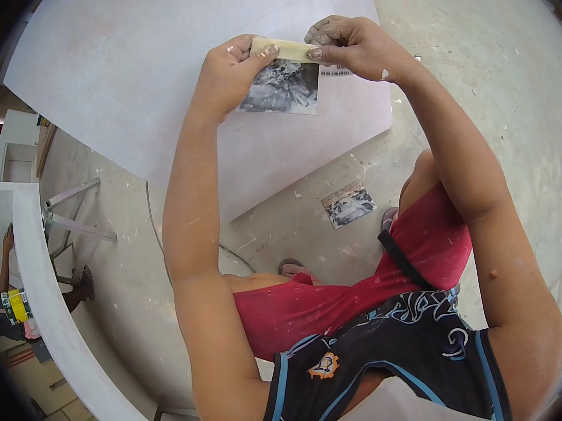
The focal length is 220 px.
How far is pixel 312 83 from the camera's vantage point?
24.0cm

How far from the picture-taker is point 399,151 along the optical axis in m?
0.56

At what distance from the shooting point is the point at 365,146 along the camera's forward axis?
1.941 ft

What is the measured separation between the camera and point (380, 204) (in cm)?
59.2

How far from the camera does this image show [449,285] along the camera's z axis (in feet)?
0.96

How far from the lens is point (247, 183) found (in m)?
0.54

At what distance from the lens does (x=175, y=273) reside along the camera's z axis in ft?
0.77

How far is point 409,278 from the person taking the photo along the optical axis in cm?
30.4
